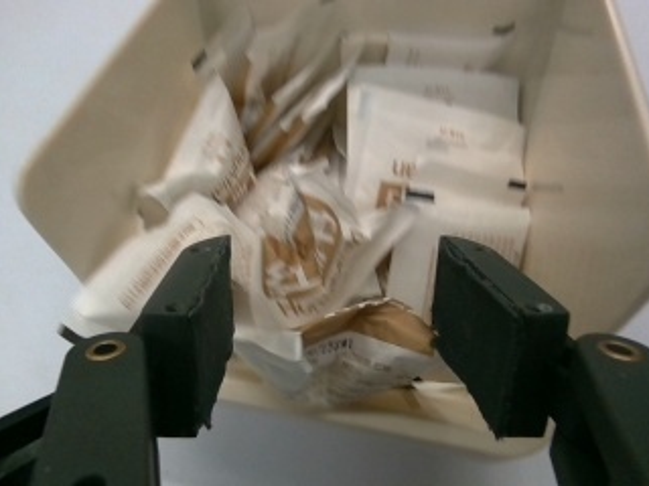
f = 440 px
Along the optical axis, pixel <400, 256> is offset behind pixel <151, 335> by 6.9cm.
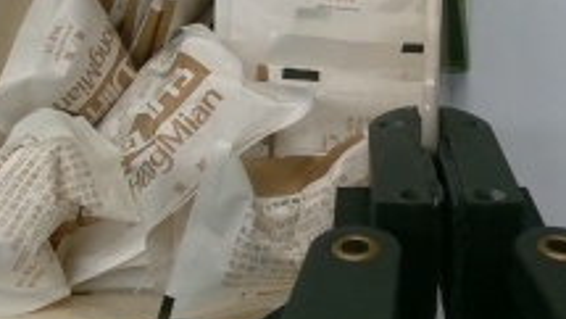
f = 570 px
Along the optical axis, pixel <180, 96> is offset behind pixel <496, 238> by 7.4cm.
